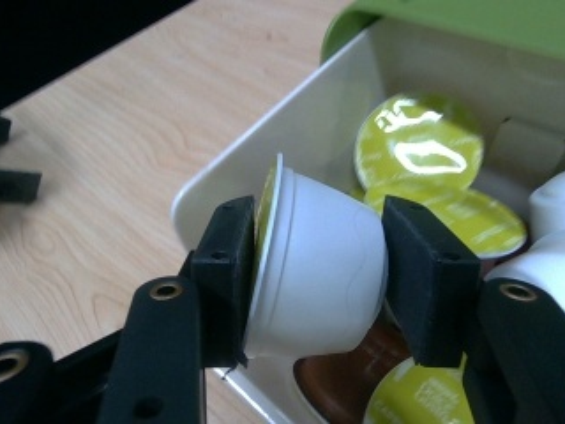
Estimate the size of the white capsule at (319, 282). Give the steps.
Real span: about 3.8 cm
Opposite edges: (307, 355), (336, 190)
Span in pixels = sqrt((336 - 307)^2 + (355 - 190)^2) = 168 px
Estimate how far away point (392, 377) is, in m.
0.122
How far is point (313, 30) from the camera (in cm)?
38.4
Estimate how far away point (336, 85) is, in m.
0.148
